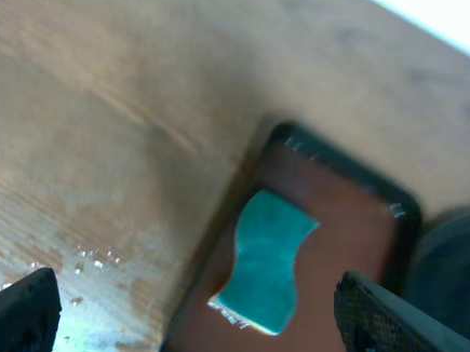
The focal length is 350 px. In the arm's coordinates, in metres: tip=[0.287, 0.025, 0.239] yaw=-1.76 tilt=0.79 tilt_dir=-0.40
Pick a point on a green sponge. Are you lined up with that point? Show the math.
Green sponge: pixel (256, 297)
Where the gripper would land if lowered vertically: (142, 279)
Offset right in the picture: about 0.101 m
Offset up in the picture: about -0.014 m
Picture right, in the arm's axes = (cos(yaw), sin(yaw)) = (cos(-1.76), sin(-1.76)) = (-0.188, -0.982)
Picture up, in the arm's axes = (-sin(yaw), cos(yaw)) = (0.982, -0.188)
Move = offset right * picture right + offset up * picture up = 0.101 * (-0.188, -0.982) + (-0.014) * (0.982, -0.188) = (-0.033, -0.097) m
Target = tip + move = (0.287, 0.025) + (-0.033, -0.097) = (0.254, -0.072) m
Length of the move = sqrt((-0.033)^2 + (-0.097)^2) = 0.102 m
Lined up (within 0.02 m)? 0.102 >= 0.02, so no
